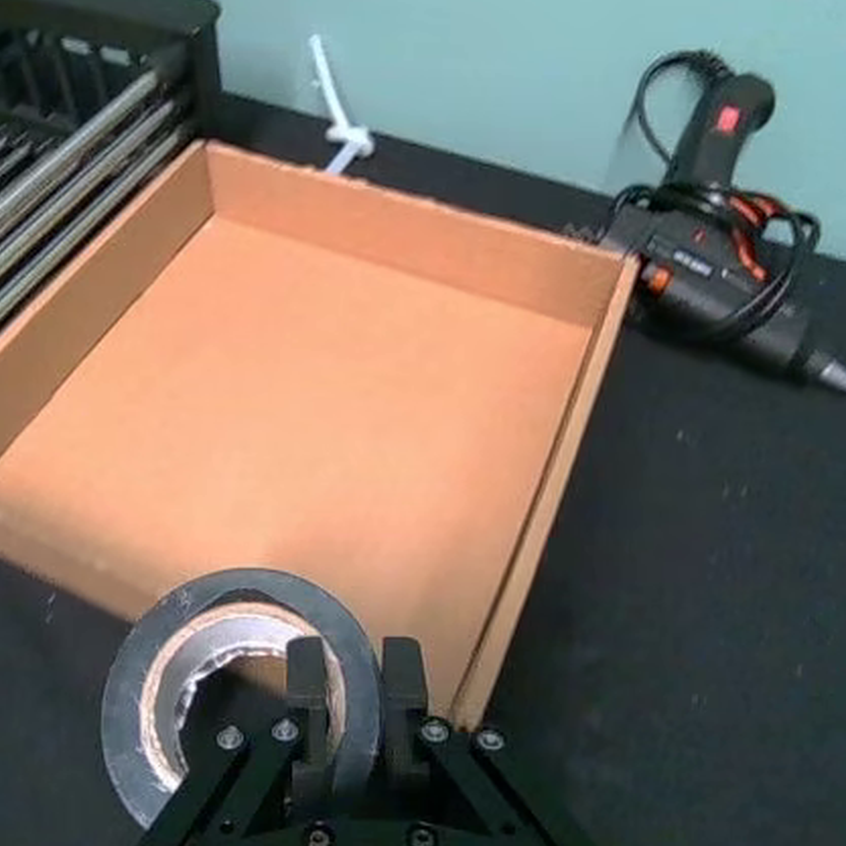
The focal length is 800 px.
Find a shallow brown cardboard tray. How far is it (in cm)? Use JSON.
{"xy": [327, 378], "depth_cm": 32.3}
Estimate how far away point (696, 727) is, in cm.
23.5
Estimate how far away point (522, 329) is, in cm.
33.9
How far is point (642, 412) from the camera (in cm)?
31.0
